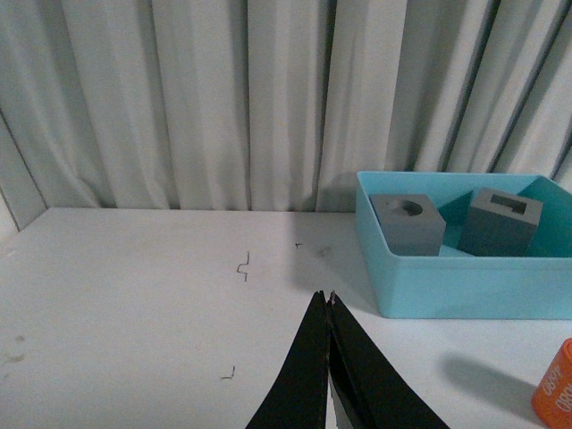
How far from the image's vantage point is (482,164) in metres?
0.61

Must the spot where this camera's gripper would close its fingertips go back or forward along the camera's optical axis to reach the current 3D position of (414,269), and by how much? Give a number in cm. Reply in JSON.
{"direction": "forward", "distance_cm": 29.2}

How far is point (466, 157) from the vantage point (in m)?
0.60

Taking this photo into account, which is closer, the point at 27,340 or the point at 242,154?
the point at 27,340

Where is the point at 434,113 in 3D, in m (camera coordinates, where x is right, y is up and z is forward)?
(0.236, 0.167, 0.561)

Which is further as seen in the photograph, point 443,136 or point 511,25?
point 443,136

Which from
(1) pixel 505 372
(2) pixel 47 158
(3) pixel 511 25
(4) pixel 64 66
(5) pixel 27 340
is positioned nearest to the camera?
(1) pixel 505 372

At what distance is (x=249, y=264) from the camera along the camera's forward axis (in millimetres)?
535

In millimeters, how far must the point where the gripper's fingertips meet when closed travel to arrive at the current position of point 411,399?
42

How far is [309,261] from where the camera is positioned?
54.2 cm

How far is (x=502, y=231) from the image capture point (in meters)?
0.51

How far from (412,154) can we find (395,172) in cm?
6.3

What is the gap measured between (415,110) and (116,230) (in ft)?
1.76

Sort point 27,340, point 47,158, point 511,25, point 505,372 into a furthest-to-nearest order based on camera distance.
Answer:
point 47,158
point 511,25
point 27,340
point 505,372

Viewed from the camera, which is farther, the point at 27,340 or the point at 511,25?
the point at 511,25

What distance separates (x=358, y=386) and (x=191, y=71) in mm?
533

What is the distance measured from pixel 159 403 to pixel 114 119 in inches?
16.53

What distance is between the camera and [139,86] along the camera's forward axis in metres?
0.53

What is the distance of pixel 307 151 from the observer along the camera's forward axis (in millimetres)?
595

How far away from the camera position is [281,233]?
60.5 cm

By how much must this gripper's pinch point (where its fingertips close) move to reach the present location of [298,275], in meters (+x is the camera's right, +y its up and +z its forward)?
(0.010, -0.059, 0.413)

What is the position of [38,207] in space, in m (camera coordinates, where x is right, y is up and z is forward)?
(-0.450, 0.022, 0.646)

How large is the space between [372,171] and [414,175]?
71mm

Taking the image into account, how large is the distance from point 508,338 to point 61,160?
71.3cm

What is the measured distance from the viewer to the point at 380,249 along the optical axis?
1.429 ft

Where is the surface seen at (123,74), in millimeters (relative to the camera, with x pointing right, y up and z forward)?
(-236, 212, 517)

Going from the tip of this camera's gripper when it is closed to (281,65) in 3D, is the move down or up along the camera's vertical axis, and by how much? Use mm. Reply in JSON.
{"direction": "up", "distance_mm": 243}
